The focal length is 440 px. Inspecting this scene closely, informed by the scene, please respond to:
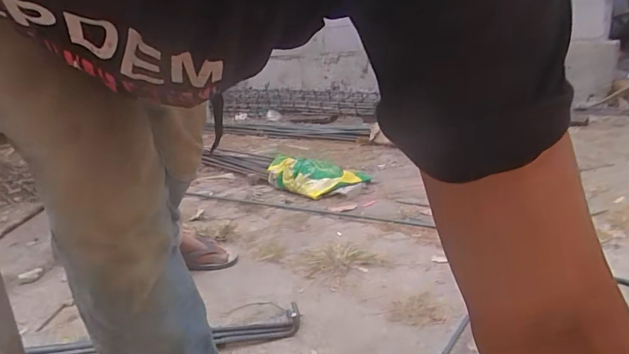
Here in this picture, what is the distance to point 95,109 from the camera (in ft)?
1.159

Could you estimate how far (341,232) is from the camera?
4.179 feet

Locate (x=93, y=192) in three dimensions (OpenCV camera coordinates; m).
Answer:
(-0.175, 0.013, 0.345)

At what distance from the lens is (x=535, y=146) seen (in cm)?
22.0

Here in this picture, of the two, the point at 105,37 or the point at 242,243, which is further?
the point at 242,243

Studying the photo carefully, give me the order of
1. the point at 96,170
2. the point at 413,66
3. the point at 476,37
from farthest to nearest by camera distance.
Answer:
the point at 96,170 → the point at 413,66 → the point at 476,37

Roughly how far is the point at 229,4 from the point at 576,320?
46.8 cm

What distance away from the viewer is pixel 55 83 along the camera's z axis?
1.132 feet

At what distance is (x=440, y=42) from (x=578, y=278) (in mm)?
170

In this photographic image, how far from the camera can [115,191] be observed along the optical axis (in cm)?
35.1

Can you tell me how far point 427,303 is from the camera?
0.899 metres

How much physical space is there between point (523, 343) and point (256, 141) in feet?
8.424

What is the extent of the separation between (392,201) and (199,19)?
112.8cm

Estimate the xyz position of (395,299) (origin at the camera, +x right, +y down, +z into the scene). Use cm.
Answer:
(17.4, 26.3, 93.8)

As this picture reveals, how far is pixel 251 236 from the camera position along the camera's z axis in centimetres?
132.4

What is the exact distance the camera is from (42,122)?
0.343 m

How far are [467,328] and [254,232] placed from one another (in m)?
0.728

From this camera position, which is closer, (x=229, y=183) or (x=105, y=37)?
(x=105, y=37)

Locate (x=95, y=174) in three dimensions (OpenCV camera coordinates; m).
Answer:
(-0.174, -0.002, 0.347)

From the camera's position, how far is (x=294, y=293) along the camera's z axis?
3.283 ft

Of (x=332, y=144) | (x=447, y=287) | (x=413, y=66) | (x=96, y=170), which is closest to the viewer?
(x=413, y=66)

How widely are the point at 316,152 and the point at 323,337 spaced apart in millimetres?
1567

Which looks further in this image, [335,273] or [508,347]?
[335,273]
